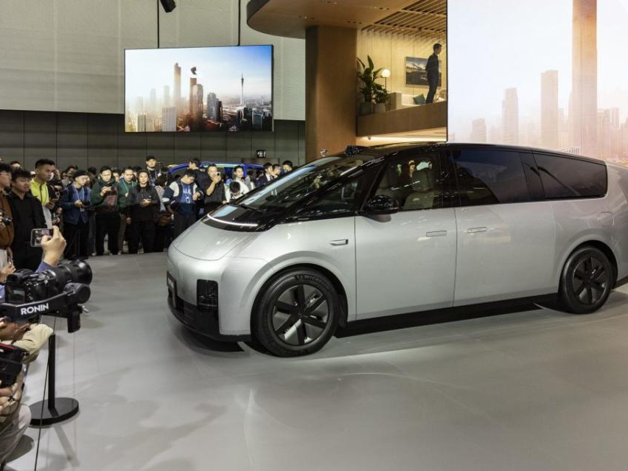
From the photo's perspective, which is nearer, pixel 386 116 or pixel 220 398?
pixel 220 398

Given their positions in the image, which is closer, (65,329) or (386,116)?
(65,329)

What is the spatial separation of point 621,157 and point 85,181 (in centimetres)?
700

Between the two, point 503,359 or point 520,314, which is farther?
point 520,314

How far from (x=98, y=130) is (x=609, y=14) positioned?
1461 cm

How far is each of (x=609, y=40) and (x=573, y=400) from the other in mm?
4811

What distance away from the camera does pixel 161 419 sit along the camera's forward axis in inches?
117

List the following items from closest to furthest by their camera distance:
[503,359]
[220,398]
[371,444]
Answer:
[371,444] < [220,398] < [503,359]

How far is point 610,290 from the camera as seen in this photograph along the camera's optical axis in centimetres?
494

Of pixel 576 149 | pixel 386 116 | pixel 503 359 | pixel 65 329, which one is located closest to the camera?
pixel 503 359

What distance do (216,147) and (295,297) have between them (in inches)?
598

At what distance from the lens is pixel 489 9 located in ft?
25.9

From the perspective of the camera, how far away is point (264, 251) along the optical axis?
370 cm

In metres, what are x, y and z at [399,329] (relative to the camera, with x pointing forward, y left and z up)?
(4.45, -0.67, -0.74)

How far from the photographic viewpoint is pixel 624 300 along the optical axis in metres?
5.35

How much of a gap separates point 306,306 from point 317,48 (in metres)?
9.52

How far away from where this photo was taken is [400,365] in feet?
12.2

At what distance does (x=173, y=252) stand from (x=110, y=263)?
3681 millimetres

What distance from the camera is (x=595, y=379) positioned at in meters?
3.47

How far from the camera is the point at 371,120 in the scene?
40.7 feet

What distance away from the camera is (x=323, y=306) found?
152 inches

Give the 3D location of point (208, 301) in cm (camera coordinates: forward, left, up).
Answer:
(372, 69, -43)

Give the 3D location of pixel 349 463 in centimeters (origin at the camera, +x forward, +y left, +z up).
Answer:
(251, -16, -101)
